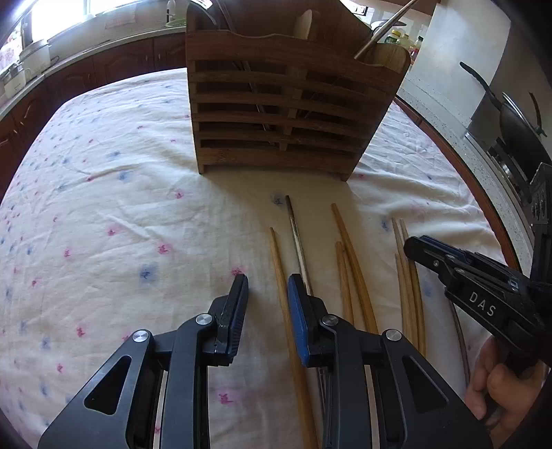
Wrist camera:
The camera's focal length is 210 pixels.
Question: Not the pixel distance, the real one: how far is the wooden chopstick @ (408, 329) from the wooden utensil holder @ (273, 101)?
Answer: That's roughly 7.6 inches.

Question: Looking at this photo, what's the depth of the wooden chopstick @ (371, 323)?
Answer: Approximately 4.8 inches.

